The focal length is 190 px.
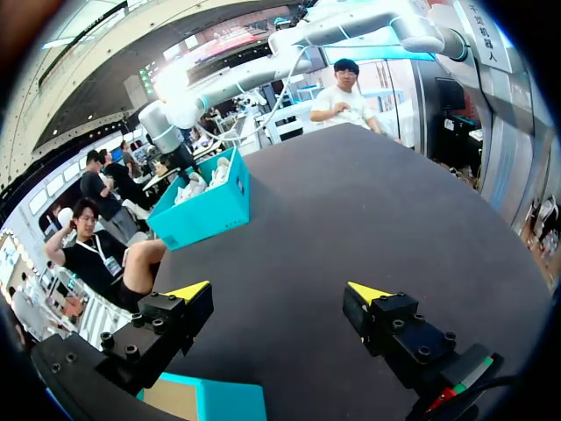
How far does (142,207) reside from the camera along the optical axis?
2203 mm

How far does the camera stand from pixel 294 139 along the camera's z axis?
986 mm

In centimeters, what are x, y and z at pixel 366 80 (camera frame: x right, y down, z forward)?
(188.5, -287.9, 286.6)

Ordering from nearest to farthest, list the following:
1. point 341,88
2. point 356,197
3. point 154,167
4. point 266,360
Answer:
point 266,360 → point 356,197 → point 341,88 → point 154,167

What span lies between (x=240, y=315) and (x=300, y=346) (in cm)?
13.0

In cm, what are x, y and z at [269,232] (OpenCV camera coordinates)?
(-2.3, 4.5, 46.1)

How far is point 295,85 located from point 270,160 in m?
5.958

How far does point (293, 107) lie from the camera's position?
2091mm

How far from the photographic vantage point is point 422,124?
1321 mm

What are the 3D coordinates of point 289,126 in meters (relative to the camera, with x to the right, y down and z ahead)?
(0.211, -1.703, 3.312)

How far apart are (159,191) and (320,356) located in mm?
2951

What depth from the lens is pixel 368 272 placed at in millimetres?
293

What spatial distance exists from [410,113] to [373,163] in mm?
1712

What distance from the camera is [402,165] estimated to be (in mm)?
489

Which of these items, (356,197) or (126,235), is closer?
(356,197)

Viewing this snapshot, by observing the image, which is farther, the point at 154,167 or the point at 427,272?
the point at 154,167

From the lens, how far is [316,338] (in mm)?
238

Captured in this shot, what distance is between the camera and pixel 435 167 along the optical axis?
423 mm

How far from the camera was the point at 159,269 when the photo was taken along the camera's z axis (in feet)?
1.610

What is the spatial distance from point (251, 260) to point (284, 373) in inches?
10.20

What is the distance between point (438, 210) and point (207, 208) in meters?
0.588

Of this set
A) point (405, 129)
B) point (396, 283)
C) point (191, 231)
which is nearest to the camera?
point (396, 283)
